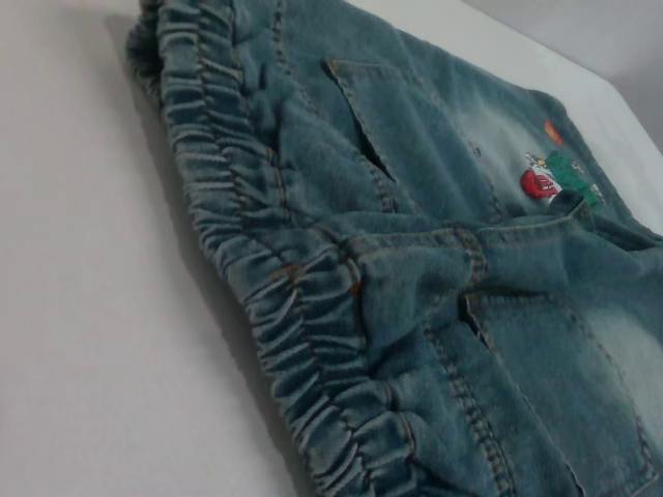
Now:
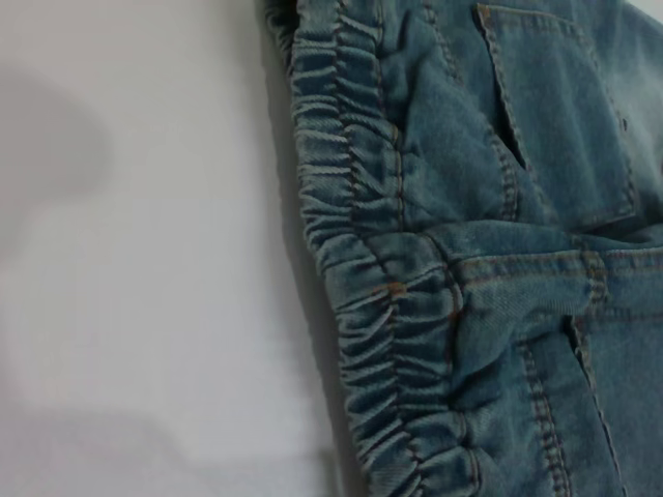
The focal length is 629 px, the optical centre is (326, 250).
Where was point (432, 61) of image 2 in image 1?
[293, 100]
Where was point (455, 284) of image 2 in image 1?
[348, 259]
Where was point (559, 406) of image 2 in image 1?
[476, 382]
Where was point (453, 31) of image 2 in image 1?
[308, 80]
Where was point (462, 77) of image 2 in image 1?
[324, 114]
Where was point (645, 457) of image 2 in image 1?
[572, 426]
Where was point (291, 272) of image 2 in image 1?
[195, 281]
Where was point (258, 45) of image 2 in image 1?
[130, 95]
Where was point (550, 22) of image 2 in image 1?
[393, 72]
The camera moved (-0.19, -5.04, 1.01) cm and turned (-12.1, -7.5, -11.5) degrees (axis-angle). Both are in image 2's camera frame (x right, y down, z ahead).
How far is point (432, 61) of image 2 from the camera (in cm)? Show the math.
Same point in image 1: (293, 100)
Lens distortion: small
With the camera's turn undone = (293, 100) rotated by (12.1, 7.5, 11.5) degrees = (423, -46)
Parallax in y = -46 − 61 = -107 px
Pixels from centre = -46 − 250 = -296 px
Depth = (focal length × move down − pixels from centre × move ahead) ÷ parallax = (629 × (-5.04) − (-296) × 1.01) ÷ (-107) = (-3170.16 − (-298.96)) ÷ (-107) = -2871.2 ÷ (-107) = 26.8 cm
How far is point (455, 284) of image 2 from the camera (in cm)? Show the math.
Same point in image 1: (348, 259)
Lens distortion: small
With the camera's turn undone = (348, 259) rotated by (12.1, 7.5, 11.5) degrees = (444, 137)
Parallax in y = 137 − 284 = -147 px
Pixels from centre = 137 − 250 = -113 px
Depth = (focal length × move down − pixels from centre × move ahead) ÷ parallax = (629 × (-5.04) − (-113) × 1.01) ÷ (-147) = (-3170.16 − (-114.13)) ÷ (-147) = -3056.03 ÷ (-147) = 20.8 cm
